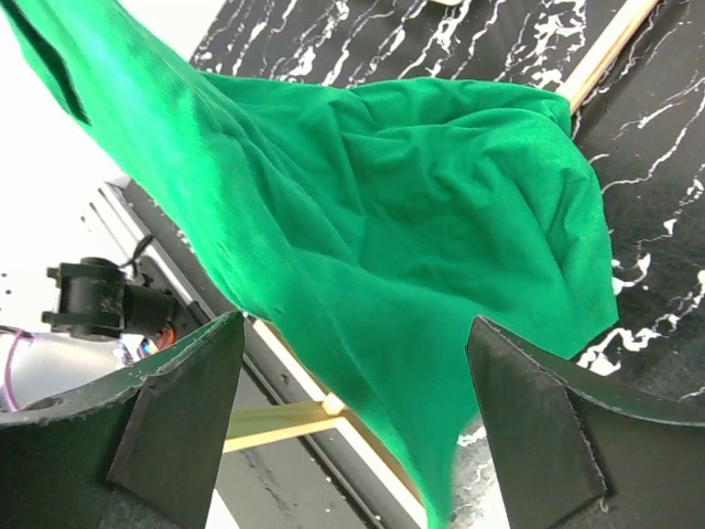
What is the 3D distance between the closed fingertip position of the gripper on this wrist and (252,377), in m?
0.374

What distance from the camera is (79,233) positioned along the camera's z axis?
0.736 metres

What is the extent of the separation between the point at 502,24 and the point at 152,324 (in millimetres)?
523

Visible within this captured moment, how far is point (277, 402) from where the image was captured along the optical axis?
1.534 ft

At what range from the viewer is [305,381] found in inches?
16.68

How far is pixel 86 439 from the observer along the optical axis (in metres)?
0.065

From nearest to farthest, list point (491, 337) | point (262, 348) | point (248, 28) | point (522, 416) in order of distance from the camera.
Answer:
point (522, 416)
point (491, 337)
point (262, 348)
point (248, 28)

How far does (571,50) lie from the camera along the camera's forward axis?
38.7 centimetres

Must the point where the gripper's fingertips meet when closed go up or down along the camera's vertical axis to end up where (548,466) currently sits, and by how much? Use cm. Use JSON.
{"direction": "down", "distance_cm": 2.1}

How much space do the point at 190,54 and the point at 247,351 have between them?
1.625ft

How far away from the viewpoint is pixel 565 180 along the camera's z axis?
31.4 centimetres

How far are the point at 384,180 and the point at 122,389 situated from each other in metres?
0.277

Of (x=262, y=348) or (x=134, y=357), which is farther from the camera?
(x=134, y=357)

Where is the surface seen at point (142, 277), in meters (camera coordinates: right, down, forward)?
(-0.308, 0.011, 0.617)

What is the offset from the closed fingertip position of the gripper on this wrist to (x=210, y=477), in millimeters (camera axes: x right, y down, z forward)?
(-39, 38, -31)

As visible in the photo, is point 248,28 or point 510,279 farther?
point 248,28

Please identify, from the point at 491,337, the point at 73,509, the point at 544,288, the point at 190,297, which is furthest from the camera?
the point at 190,297

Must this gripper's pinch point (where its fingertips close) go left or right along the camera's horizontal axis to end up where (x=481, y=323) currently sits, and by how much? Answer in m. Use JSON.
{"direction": "right", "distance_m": 0.041}

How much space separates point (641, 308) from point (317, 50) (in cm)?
46.3

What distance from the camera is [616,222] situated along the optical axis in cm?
34.2

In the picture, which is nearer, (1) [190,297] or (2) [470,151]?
(2) [470,151]

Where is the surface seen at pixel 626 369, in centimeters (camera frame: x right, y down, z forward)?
(20.1, 7.5, 31.9)

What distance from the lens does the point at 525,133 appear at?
32.2 cm

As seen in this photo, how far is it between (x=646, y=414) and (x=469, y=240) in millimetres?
270

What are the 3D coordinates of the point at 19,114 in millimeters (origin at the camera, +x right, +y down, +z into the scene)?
(-476, -219, 601)

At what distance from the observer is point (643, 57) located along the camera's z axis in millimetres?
356

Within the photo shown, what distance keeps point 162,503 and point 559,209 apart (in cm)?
31.6
